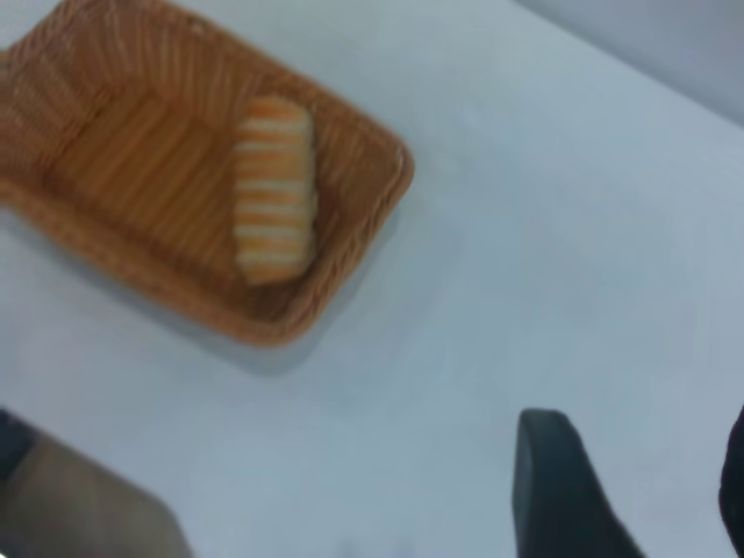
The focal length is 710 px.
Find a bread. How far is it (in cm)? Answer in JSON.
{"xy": [274, 190], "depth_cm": 52.3}
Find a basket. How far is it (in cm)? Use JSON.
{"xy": [140, 151], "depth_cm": 58.6}
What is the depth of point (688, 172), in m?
0.672
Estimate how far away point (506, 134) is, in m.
0.657
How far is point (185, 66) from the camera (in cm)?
57.4
